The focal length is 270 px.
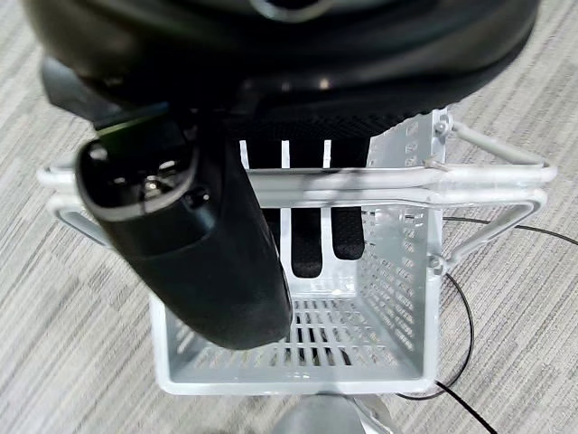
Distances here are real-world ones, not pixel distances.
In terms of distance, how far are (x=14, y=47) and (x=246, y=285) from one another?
1226mm

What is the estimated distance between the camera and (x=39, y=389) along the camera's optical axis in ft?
2.147

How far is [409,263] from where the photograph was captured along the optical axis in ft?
0.953

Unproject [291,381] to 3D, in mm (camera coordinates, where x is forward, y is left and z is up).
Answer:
(265, -3, -152)

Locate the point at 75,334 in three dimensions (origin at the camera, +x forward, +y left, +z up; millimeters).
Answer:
(661, 519, -266)

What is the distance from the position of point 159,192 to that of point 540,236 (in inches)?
30.47

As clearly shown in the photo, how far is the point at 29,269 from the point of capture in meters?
0.698

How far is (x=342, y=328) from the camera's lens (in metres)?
0.355

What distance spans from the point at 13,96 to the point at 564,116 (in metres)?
1.421

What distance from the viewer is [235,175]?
0.060 m

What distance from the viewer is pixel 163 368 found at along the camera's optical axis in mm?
252

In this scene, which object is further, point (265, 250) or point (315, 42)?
point (265, 250)

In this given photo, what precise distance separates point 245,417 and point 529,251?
2.331 feet

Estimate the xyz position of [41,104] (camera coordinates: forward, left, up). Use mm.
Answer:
(759, 696, 339)

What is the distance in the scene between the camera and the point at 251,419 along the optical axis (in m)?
0.590

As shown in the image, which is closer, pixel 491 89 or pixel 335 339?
pixel 335 339

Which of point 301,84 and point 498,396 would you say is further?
point 498,396

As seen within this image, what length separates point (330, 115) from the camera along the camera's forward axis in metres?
0.063

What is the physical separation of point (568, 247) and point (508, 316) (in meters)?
0.198

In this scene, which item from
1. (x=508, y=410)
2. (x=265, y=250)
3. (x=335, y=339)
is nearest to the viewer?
(x=265, y=250)

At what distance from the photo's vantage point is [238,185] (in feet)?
0.199

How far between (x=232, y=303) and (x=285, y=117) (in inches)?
1.88

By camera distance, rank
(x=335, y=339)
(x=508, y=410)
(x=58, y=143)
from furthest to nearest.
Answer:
(x=58, y=143)
(x=508, y=410)
(x=335, y=339)
